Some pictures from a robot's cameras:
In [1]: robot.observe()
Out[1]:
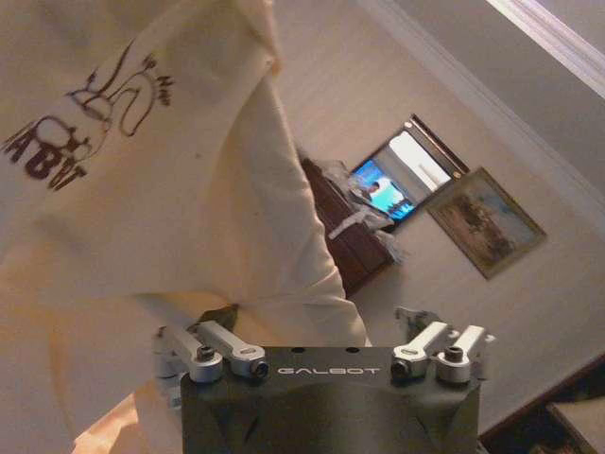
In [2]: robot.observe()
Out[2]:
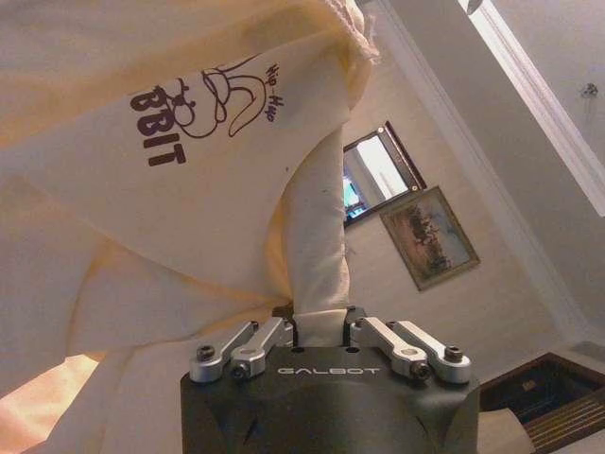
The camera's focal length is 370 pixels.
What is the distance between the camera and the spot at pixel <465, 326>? 11.2 feet.
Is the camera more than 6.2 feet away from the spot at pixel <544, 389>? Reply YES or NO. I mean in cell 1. YES.
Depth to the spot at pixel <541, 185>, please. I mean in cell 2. 9.5 feet.
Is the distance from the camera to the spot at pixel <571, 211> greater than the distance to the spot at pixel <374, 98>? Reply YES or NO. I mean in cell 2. NO.
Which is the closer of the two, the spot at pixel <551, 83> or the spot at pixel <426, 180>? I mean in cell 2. The spot at pixel <551, 83>.
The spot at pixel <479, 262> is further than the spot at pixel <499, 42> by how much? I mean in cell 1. 1.8 feet.
